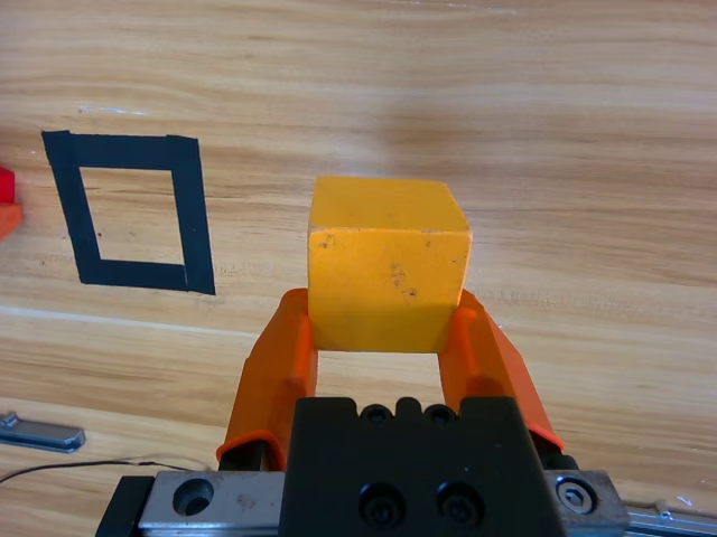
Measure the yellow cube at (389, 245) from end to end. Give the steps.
True span: about 5.4 cm
Edges: (386, 351), (391, 179)
Span in pixels = sqrt((391 - 386)^2 + (351 - 179)^2) = 172 px
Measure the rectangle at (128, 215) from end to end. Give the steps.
True span: about 10.1 cm
Edges: (121, 136), (135, 286)
Span in pixels = sqrt((135 - 121)^2 + (286 - 136)^2) = 151 px
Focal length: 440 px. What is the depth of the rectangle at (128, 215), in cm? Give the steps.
Depth = focal length * true span / span in pixels = 440 * 10.1 / 151 = 29.4 cm
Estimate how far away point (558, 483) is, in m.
0.078
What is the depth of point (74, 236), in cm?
29.4
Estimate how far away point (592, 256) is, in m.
0.248
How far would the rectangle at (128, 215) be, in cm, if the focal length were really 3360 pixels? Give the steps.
Depth = focal length * true span / span in pixels = 3360 * 10.1 / 151 = 224.7 cm
